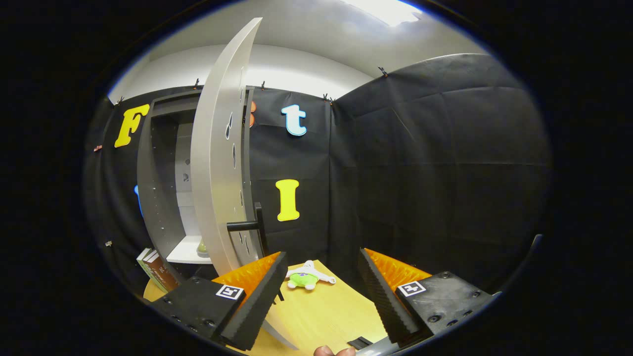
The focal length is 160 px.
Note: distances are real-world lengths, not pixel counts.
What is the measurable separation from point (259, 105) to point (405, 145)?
36.46 inches

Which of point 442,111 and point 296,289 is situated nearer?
point 442,111

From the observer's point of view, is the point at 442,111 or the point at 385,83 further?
the point at 385,83

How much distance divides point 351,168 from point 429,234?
0.665 meters

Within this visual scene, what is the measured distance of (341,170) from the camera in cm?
109.1

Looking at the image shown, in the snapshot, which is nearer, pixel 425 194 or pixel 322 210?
pixel 425 194

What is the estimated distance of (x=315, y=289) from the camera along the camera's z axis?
2.025 feet

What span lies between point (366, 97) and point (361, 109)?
0.102 metres

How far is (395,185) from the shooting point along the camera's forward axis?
758 millimetres

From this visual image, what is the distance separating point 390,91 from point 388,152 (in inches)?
15.43

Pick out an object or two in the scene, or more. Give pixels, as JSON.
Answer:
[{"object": "white shelf", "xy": [187, 253]}, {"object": "dark handle", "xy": [247, 225]}, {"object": "wooden table", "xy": [316, 311]}, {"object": "grey cabinet", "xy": [158, 187]}]

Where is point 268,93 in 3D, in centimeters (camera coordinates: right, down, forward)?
(-35.9, -72.3, 91.9)

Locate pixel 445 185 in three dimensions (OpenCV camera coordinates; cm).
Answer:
(52.1, 0.6, 52.5)

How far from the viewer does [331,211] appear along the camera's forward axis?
1151 millimetres

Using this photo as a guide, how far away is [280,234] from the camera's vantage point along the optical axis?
1.012 m

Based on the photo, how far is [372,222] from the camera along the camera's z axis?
910mm

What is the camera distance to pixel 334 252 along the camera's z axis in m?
1.148

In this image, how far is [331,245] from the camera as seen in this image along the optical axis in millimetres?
1160
